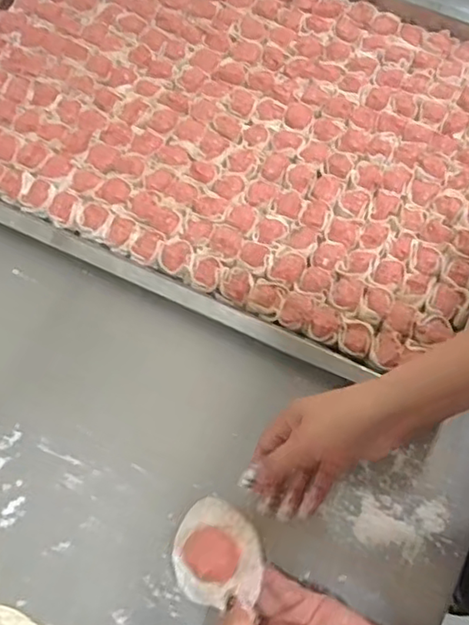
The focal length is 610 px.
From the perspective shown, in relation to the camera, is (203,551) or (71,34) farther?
(71,34)

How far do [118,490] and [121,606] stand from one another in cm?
8.5

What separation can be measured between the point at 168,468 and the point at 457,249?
1.011ft

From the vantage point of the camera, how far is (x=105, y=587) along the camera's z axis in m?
0.53

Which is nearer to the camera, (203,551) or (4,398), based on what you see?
(203,551)

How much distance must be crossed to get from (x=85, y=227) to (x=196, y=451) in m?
0.23

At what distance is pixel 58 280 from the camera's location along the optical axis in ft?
2.02

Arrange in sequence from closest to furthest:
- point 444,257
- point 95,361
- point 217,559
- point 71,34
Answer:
point 217,559, point 444,257, point 95,361, point 71,34

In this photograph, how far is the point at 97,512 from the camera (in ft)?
1.79

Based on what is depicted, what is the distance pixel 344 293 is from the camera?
527 mm

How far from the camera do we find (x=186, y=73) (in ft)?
2.03

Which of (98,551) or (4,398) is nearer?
(98,551)

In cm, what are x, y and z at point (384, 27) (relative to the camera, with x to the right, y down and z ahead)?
(15.5, -30.0, 59.7)

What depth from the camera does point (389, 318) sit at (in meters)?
0.51

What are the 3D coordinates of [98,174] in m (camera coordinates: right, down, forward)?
(-0.122, -0.134, 0.606)

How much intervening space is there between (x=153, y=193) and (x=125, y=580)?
1.063ft

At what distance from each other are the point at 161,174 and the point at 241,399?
0.731ft

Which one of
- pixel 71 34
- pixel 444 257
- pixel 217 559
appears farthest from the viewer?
pixel 71 34

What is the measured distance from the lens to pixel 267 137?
586 mm

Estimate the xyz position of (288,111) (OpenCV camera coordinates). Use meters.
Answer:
(0.055, -0.200, 0.590)

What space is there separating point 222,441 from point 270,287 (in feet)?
0.45

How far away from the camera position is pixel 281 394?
0.54 meters

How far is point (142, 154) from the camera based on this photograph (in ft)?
1.98
